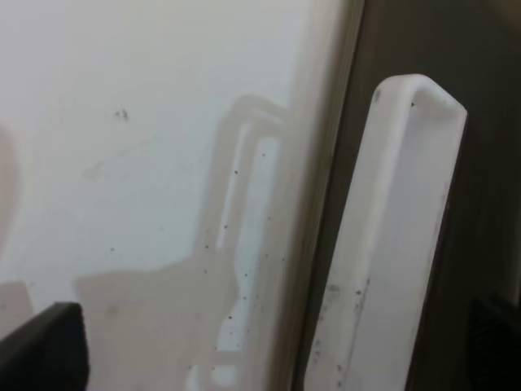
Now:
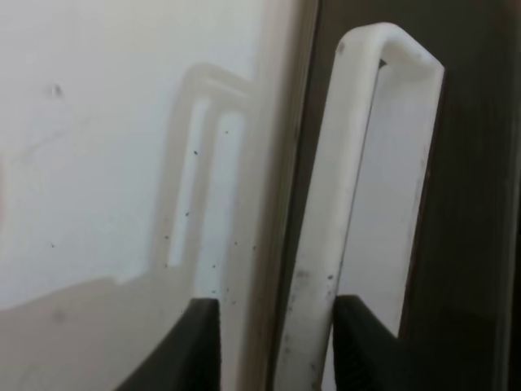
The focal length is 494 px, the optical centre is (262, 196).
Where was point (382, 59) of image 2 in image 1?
[412, 104]
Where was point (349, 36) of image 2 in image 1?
[385, 84]
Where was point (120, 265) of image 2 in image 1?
[167, 269]
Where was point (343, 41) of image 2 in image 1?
[379, 89]
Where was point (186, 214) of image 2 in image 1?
[225, 227]
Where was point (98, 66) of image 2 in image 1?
[160, 94]
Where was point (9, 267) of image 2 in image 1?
[78, 266]
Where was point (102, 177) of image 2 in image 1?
[158, 192]
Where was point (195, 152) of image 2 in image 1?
[236, 172]
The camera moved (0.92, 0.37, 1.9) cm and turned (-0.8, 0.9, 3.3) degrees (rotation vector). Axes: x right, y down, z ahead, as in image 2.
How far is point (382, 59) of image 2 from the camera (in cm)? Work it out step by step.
Match in image 1: (412, 104)
Lens distortion: small
With the camera's turn undone = (412, 104) rotated by (0.8, -0.9, -3.3) degrees = (398, 89)
Shift in y = 89 - 59 = 30 px
Pixels from centre = 89 - 196 = -107 px
Depth = (focal length * move down - pixels from centre * move ahead) / shift = (494 * 0.37 - (-107) * 1.9) / 30 = (182.78 - (-203.3)) / 30 = 386.08 / 30 = 12.9 cm
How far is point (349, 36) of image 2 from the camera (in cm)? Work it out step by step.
Match in image 1: (385, 84)
Lens distortion: small
With the camera's turn undone = (385, 84) rotated by (0.8, -0.9, -3.3) degrees = (370, 70)
Shift in y = 70 - 36 = 34 px
Pixels from centre = 70 - 196 = -126 px
Depth = (focal length * move down - pixels from centre * move ahead) / shift = (494 * 0.37 - (-126) * 1.9) / 34 = (182.78 - (-239.4)) / 34 = 422.18 / 34 = 12.4 cm
